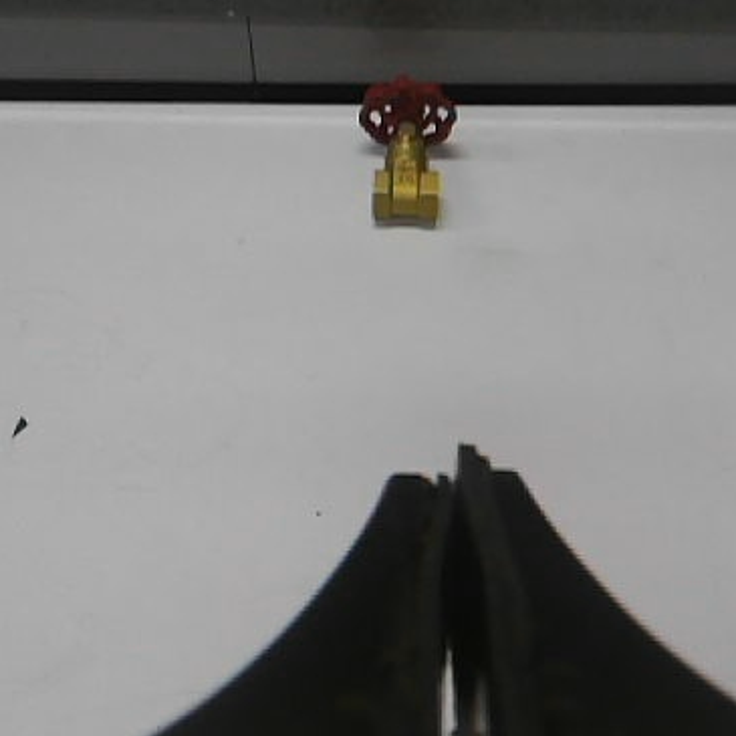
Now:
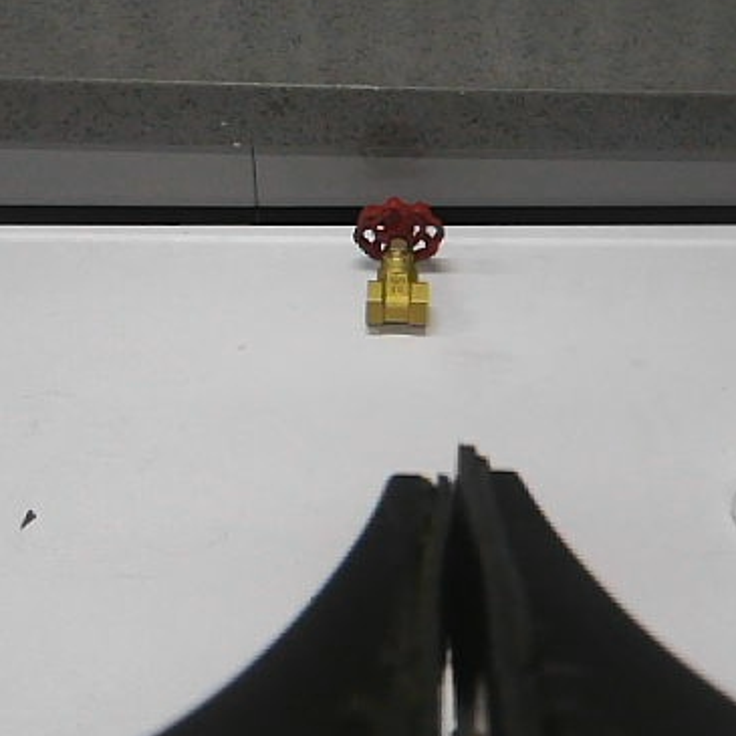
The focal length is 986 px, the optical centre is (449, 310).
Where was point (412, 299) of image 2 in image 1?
[421, 190]
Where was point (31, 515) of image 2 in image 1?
[23, 422]
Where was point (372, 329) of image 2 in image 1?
[378, 223]
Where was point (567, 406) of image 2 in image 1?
[585, 307]
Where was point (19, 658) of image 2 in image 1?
[15, 574]
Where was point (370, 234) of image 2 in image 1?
[376, 117]
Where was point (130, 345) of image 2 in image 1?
[122, 237]
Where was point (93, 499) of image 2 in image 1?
[87, 405]
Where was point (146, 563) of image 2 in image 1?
[144, 474]
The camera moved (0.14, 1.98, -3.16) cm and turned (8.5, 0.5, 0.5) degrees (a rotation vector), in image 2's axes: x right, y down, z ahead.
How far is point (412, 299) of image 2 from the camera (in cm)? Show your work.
Match in image 1: (421, 190)
Lens distortion: small
Without the rotation = (421, 190) rotated by (-8.5, -0.5, -0.5) degrees = (412, 337)
Parallax in y = 337 − 299 = 38 px
Pixels from centre = 337 − 310 = 27 px
Depth = (focal length × move down − pixels from centre × move ahead) / parallax = (986 × 1.98 − 27 × (-3.16)) / 38 = (1952.28 − (-85.32)) / 38 = 2037.6 / 38 = 53.6 cm
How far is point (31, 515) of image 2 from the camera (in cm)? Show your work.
Match in image 1: (23, 422)
Lens distortion: small
Without the rotation = (23, 422) rotated by (-8.5, -0.5, -0.5) degrees = (2, 579)
Parallax in y = 579 − 515 = 64 px
Pixels from centre = 579 − 310 = 269 px
Depth = (focal length × move down − pixels from centre × move ahead) / parallax = (986 × 1.98 − 269 × (-3.16)) / 64 = (1952.28 − (-850.04)) / 64 = 2802.32 / 64 = 43.8 cm
